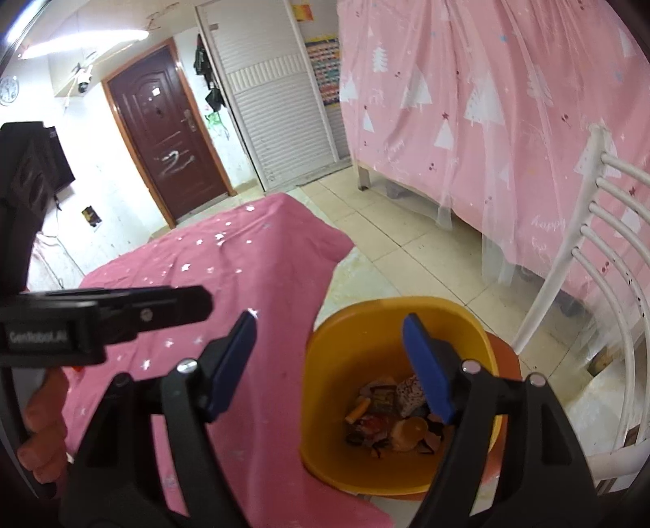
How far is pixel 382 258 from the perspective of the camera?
130.7cm

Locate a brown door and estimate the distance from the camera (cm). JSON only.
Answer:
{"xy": [171, 142], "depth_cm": 211.2}

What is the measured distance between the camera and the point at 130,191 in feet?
6.894

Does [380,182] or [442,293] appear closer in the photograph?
[442,293]

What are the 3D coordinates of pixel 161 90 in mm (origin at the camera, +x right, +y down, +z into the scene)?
(-1763, -1745, 1744)

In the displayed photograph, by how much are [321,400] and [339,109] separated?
2374 millimetres

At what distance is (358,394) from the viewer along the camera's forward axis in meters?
0.395

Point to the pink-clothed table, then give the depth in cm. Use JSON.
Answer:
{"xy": [228, 276], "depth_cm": 24.0}

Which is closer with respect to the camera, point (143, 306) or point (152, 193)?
point (143, 306)

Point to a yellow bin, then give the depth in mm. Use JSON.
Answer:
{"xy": [345, 455], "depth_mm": 296}

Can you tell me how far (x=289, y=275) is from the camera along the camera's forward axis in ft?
0.807

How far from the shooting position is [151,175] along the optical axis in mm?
2178

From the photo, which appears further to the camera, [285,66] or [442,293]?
[285,66]

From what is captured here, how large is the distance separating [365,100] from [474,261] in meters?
1.124

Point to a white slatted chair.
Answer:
[601,284]

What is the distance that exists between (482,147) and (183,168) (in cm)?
275.7

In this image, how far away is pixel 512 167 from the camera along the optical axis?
0.680 metres

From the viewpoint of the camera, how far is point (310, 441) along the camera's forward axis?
221 millimetres

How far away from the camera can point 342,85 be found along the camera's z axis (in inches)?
56.59

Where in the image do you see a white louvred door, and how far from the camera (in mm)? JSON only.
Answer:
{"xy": [280, 114], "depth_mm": 1880}

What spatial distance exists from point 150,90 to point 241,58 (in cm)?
120.2

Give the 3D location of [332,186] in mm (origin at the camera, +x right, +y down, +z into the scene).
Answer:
(28, -600, 2107)
